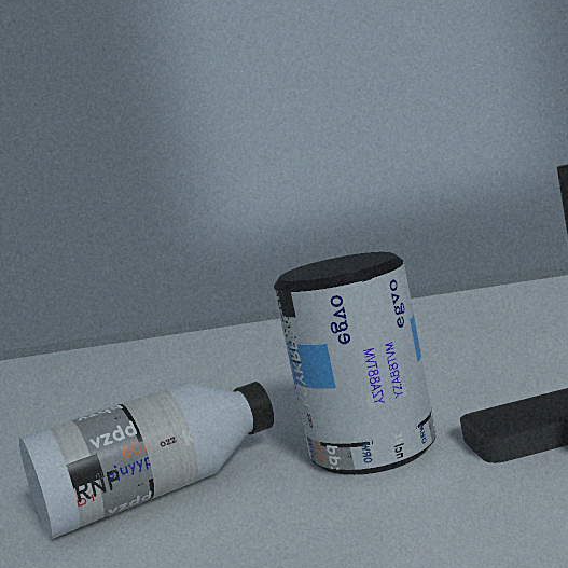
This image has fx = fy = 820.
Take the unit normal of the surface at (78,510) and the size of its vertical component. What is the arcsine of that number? 23°
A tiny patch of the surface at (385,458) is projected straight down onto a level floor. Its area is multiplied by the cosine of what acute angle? 90°
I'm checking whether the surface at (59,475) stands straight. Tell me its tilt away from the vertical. 22°
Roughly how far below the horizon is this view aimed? 9°
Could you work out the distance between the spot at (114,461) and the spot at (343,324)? 142 mm
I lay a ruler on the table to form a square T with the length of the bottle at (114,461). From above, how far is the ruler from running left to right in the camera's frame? 64°
